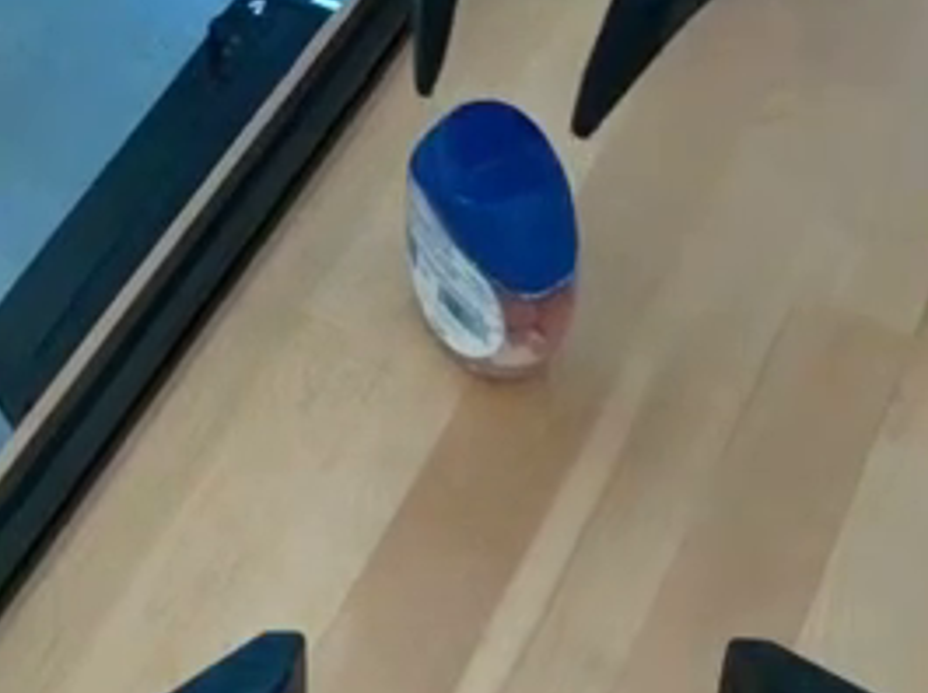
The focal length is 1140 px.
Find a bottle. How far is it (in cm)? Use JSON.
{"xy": [488, 183], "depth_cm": 36.3}
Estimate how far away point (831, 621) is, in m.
0.39
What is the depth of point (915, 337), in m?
0.44
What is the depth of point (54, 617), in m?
0.39
